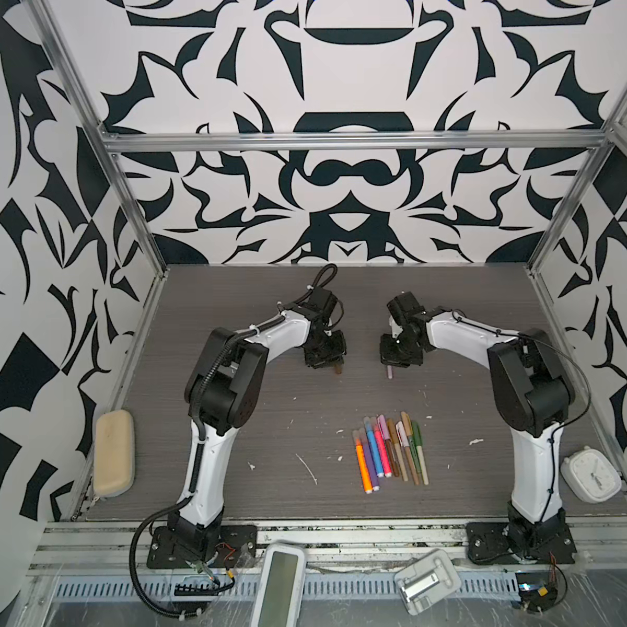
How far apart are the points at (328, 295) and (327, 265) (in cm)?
8.3
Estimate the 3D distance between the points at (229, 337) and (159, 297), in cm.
69.2
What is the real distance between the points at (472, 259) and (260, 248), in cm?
67.6
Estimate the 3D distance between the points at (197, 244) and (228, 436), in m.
0.780
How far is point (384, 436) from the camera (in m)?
0.885
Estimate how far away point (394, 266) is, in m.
1.265
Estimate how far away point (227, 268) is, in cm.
126.0
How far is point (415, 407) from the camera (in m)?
0.940
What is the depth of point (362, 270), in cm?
123.9
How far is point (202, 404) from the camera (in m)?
0.570
